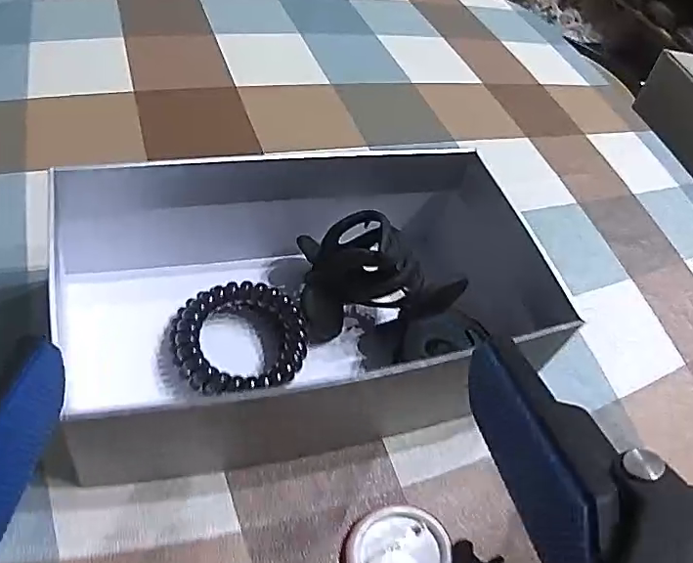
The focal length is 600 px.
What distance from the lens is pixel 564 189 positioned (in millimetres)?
376

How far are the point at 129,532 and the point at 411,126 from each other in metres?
0.285

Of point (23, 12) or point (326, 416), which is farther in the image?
point (23, 12)

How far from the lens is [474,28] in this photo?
49.1 centimetres

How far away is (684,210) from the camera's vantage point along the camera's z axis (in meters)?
0.403

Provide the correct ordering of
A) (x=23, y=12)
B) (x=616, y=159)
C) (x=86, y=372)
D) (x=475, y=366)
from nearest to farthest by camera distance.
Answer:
(x=475, y=366), (x=86, y=372), (x=23, y=12), (x=616, y=159)

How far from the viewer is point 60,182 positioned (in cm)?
19.6

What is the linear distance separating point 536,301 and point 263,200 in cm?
11.8

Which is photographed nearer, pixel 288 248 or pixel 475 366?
pixel 475 366

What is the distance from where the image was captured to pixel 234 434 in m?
0.182

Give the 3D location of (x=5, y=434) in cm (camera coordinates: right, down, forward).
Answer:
(-5.2, 2.6, 8.2)

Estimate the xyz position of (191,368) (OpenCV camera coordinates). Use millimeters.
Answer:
(-58, 34, 222)

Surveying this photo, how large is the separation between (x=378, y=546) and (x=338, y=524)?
0.056 ft

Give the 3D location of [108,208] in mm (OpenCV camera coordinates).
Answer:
(-90, -26, 215)

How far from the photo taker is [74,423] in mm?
148

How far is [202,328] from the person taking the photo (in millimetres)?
240

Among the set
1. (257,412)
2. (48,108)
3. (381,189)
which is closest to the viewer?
(257,412)

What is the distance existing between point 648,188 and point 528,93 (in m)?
0.121

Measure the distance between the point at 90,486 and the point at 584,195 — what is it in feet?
1.100

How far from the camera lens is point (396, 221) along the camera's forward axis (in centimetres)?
28.2

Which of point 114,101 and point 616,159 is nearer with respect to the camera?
point 114,101

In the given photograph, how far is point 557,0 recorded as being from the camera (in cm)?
162.3

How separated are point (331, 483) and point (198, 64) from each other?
0.269 metres
